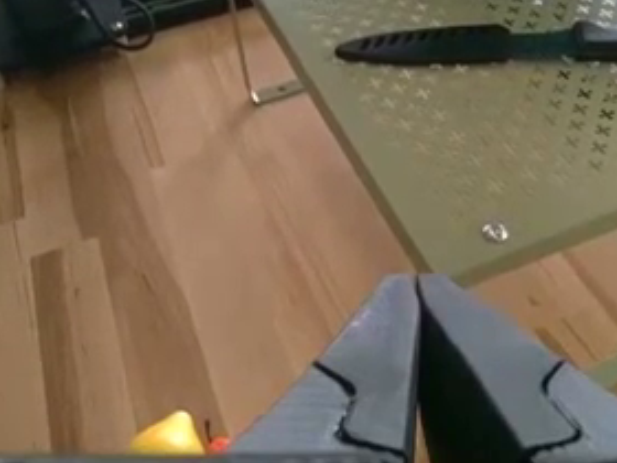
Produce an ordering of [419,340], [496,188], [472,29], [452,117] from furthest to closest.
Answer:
[472,29] > [452,117] > [496,188] > [419,340]

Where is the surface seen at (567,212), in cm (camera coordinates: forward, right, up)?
(26.5, 9.9, 0.7)

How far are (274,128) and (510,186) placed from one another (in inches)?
11.38

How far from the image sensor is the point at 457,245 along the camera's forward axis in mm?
260

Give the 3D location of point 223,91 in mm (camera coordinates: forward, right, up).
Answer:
(575, -68, 114)

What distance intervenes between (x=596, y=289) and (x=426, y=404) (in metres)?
0.361

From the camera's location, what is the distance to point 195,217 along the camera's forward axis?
487 millimetres

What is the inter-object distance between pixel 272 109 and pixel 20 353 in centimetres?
24.9

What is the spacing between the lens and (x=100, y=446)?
0.387m

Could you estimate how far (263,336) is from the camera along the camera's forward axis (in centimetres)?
42.0

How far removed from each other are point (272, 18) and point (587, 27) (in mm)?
159

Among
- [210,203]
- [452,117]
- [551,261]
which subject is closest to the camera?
[452,117]

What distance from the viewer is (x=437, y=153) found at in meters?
0.292

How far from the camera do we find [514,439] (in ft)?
0.200

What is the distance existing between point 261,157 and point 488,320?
1.448ft

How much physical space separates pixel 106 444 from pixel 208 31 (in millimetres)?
379

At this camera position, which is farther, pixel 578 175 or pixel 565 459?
pixel 578 175

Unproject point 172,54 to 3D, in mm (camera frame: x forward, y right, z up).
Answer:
(614, -116, 154)

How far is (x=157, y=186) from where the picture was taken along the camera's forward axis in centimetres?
51.0

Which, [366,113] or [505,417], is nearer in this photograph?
[505,417]

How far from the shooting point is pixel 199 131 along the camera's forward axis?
1.788 feet

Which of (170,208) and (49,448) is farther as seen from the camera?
(170,208)

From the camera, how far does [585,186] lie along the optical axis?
272 millimetres
